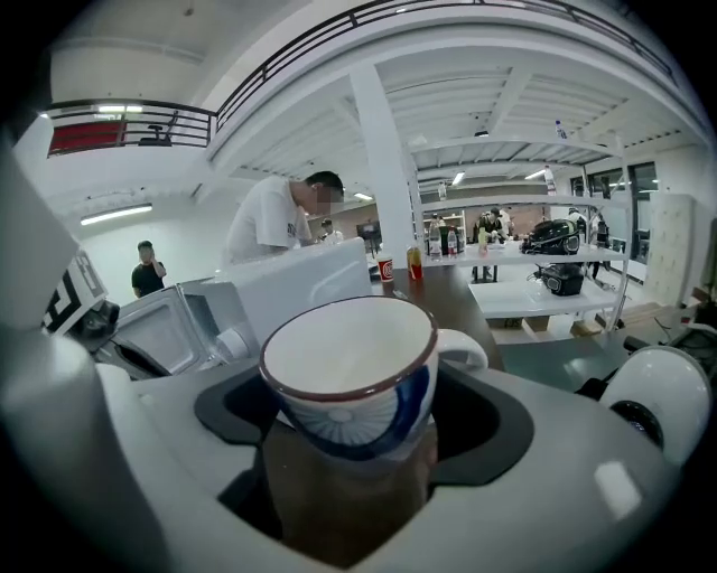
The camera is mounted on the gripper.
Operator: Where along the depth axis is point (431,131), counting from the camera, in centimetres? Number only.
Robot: 199.1
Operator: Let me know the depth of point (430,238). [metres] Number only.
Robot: 1.124
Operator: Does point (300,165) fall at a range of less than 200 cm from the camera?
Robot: No.
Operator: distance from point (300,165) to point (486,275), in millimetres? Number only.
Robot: 4003
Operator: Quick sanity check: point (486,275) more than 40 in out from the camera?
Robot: Yes.
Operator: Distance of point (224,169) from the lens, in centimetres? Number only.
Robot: 166.4
